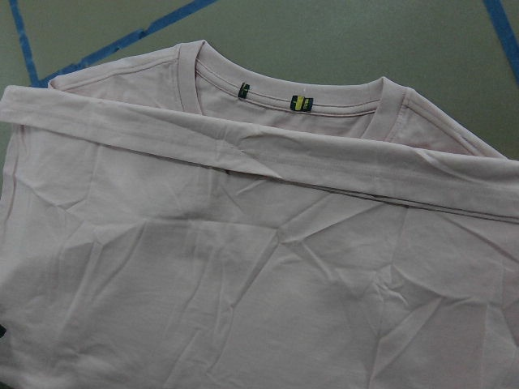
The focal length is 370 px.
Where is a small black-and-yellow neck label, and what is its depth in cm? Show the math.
Location: (300, 103)
Edges: (291, 102), (311, 105)
Span in pixels = sqrt((311 - 291)^2 + (105 - 102)^2) = 20 px
True span ≈ 1.6 cm
Distance = focal length * true span / span in pixels = 370 * 1.6 / 20 = 29.6 cm
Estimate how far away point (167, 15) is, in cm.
33.3
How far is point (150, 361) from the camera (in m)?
0.329
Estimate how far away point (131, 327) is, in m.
0.334
